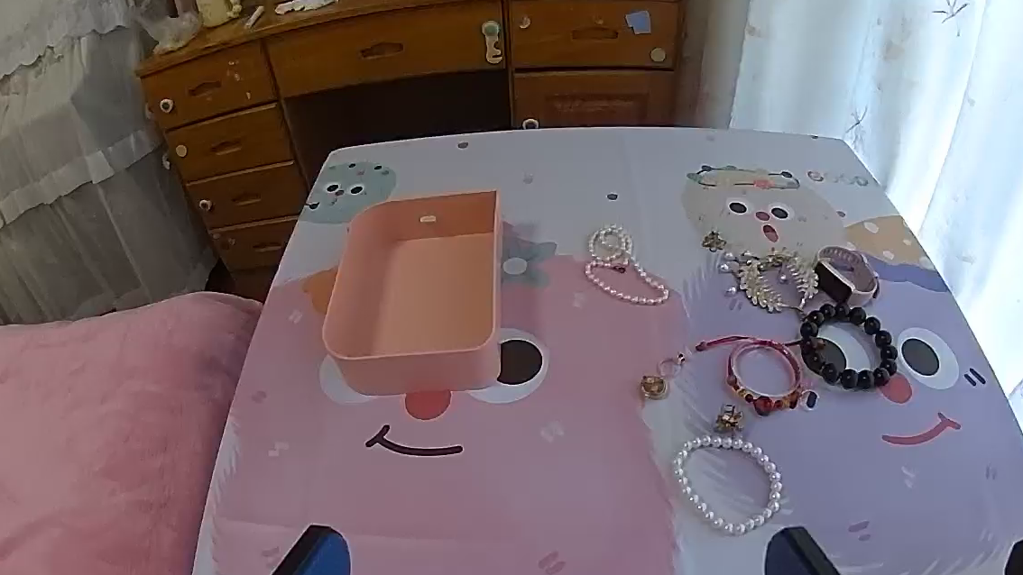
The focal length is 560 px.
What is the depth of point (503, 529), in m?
0.34
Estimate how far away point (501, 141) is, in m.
0.61
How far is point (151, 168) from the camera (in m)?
1.05
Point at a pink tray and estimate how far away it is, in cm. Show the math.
Pixel: (415, 291)
Edge pixels: (332, 293), (497, 293)
Span in pixels = 497 - 332 = 165 px
True span ~ 13.8 cm
Distance = focal length * true span / span in pixels = 560 * 13.8 / 165 = 46.8 cm
